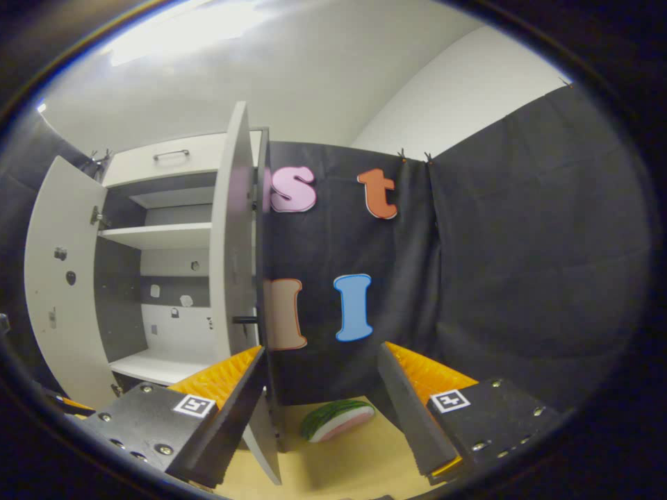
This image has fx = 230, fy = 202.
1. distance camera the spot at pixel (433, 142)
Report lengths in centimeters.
Approx. 114.0 cm
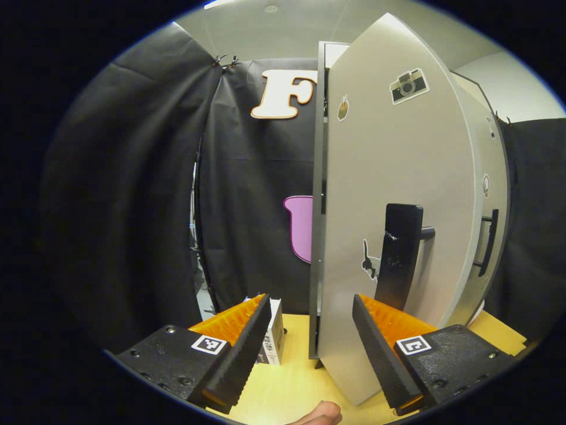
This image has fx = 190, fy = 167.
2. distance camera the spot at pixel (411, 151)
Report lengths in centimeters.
Approx. 11.9 cm
